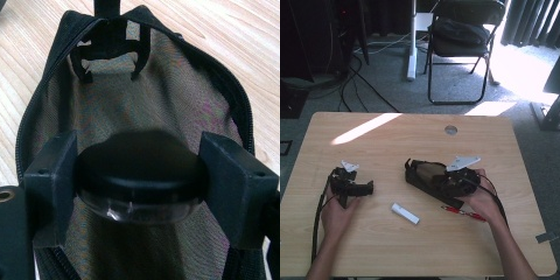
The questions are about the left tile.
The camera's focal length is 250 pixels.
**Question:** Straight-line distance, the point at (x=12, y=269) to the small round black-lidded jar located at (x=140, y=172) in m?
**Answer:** approx. 0.054 metres

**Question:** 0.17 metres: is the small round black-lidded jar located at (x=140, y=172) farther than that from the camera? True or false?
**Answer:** false

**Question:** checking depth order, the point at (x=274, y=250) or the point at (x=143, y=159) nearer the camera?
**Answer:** the point at (x=274, y=250)

